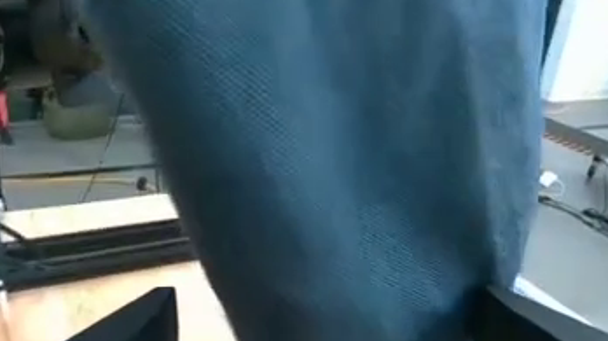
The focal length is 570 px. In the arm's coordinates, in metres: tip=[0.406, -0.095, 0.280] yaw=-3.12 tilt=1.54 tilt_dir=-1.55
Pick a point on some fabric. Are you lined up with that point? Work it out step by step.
Fabric: at (317, 23)
Going straight down, the gripper lands at: (336, 305)
Offset right in the image ~ -0.009 m
Offset up in the image ~ -0.005 m (measured in the arm's xy plane; from this camera angle, the point appears above the landing spot)
Image right, in the arm's axes = (cos(yaw), sin(yaw)) = (cos(-3.12), sin(-3.12)) = (-1.000, -0.022)
Image up, in the arm's axes = (-sin(yaw), cos(yaw)) = (0.022, -1.000)
Move = offset right * image right + offset up * image up = -0.009 * (-1.000, -0.022) + (-0.005) * (0.022, -1.000) = (0.009, 0.005) m
New position = tip + move = (0.406, -0.095) + (0.009, 0.005) = (0.415, -0.090) m
Distance to move = sqrt(0.009**2 + 0.005**2) = 0.010 m
Lined up (within 0.02 m)? 0.010 < 0.02, so yes
